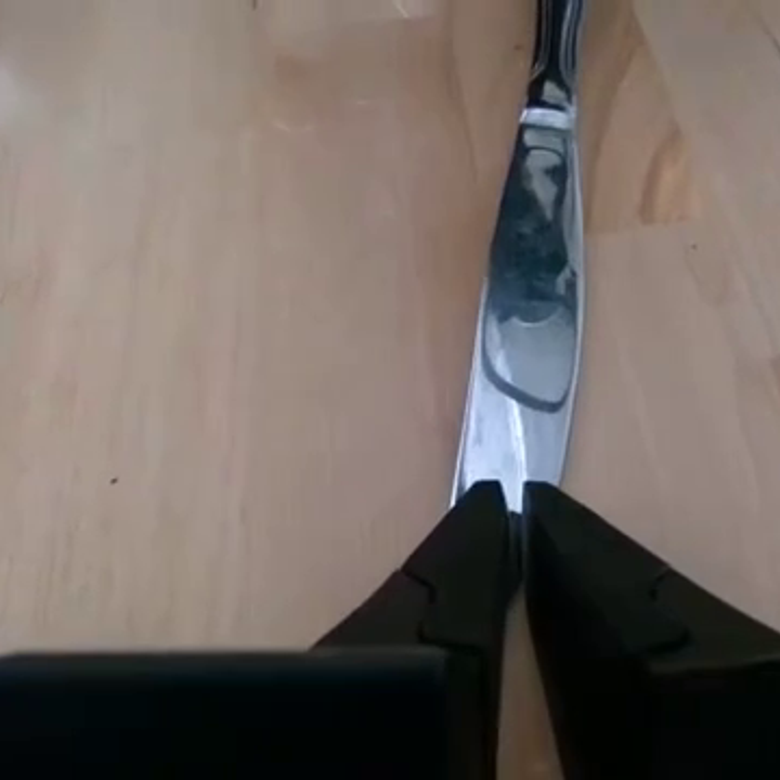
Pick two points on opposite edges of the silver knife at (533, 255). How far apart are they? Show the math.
True span ~ 1.6 cm
Edges: (493, 249), (580, 262)
Span in the image = sqrt((580 - 493)**2 + (262 - 249)**2) = 88 px
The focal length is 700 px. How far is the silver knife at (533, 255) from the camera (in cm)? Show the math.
Distance from the camera = focal length * true span / span in the image = 700 * 1.6 / 88 = 12.7 cm
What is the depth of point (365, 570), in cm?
11.1
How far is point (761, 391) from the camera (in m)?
0.121
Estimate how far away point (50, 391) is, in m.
0.131
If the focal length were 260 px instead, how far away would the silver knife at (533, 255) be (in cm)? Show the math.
Distance from the camera = focal length * true span / span in the image = 260 * 1.6 / 88 = 4.7 cm
